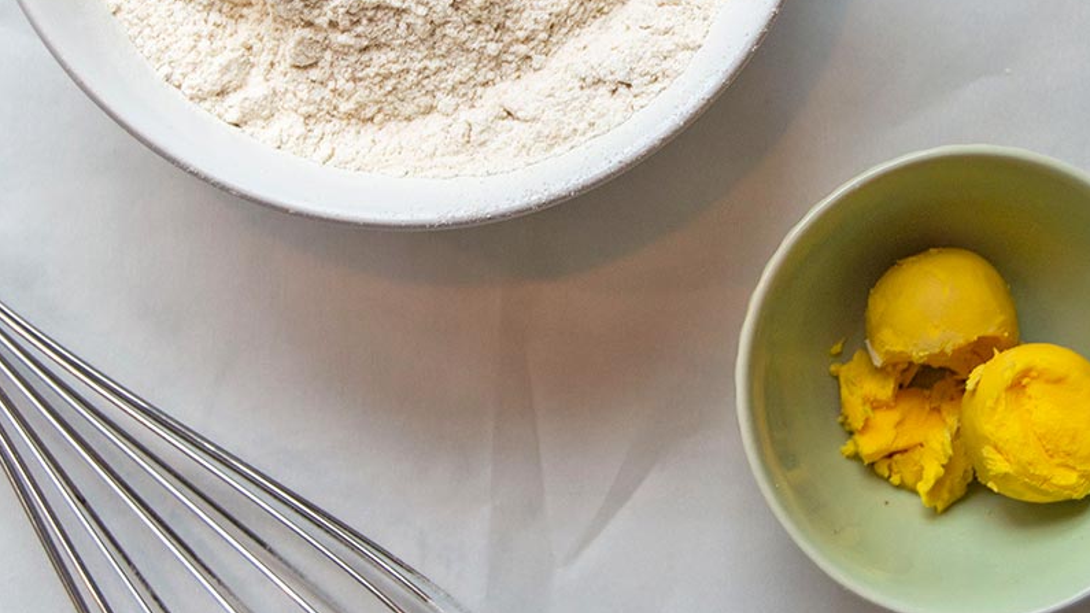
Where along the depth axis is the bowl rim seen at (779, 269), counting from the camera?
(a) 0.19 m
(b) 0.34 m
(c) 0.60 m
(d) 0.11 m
b
